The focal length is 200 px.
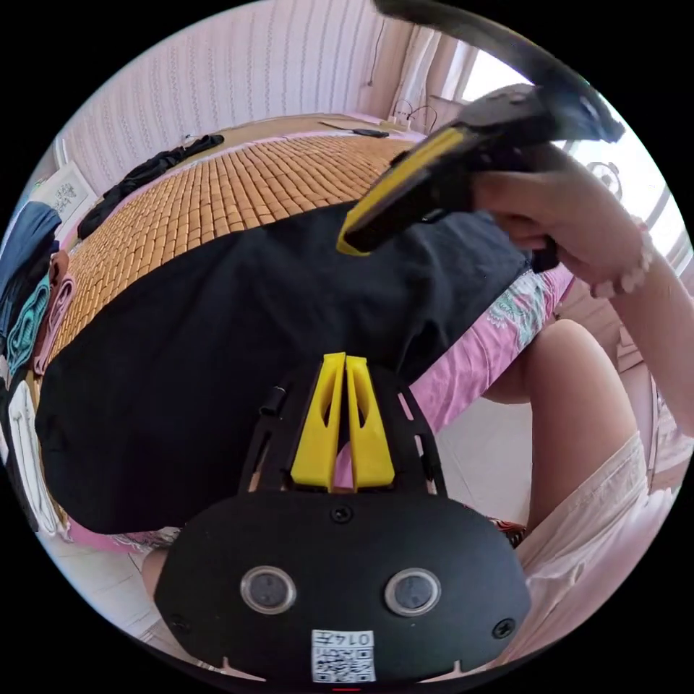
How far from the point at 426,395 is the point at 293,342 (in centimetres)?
13.2

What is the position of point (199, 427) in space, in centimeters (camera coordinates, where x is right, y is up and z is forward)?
(-12.1, -5.9, 13.3)

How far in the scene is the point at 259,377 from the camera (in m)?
0.16

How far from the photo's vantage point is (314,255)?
0.21 metres

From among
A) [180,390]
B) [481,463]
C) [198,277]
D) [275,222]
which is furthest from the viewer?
[481,463]

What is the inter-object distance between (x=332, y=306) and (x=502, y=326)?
0.23 m

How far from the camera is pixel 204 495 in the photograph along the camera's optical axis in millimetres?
115

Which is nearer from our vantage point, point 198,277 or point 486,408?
point 198,277

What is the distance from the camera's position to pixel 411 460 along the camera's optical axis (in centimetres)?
6.6

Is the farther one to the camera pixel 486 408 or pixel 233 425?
pixel 486 408

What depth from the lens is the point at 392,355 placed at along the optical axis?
0.602 feet

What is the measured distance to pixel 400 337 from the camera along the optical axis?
18.9 cm

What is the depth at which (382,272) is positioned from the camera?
0.704ft

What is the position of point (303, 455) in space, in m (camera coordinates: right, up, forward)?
(-0.016, -0.036, 0.066)

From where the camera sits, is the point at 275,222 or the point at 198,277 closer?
the point at 198,277

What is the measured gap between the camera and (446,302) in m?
0.21

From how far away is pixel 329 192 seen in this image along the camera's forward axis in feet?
1.00

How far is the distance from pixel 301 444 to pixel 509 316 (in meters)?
0.31

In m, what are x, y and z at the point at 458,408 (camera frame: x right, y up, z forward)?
(0.125, -0.062, 0.208)

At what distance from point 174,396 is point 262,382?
0.276ft

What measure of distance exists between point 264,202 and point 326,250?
20.2 cm

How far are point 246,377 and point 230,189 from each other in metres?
0.42

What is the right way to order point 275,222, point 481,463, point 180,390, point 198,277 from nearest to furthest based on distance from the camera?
point 180,390, point 198,277, point 275,222, point 481,463
